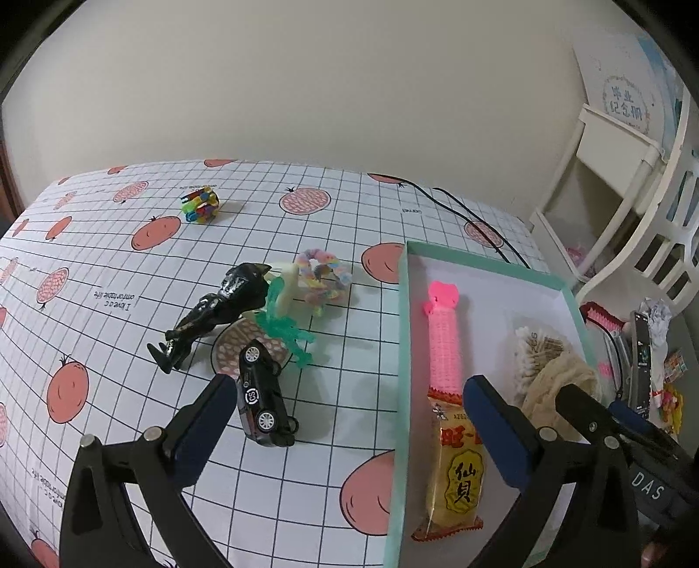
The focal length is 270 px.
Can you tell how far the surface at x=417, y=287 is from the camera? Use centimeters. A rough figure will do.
23 centimeters
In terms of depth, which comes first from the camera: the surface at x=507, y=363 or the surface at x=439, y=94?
the surface at x=507, y=363
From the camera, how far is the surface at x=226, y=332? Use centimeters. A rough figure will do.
19 centimeters
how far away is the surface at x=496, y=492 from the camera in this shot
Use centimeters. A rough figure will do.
14 centimeters
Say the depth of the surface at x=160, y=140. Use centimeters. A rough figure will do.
33 centimeters
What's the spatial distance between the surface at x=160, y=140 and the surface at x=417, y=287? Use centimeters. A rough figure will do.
49 centimeters
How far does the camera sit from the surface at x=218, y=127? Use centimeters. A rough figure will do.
33 centimeters
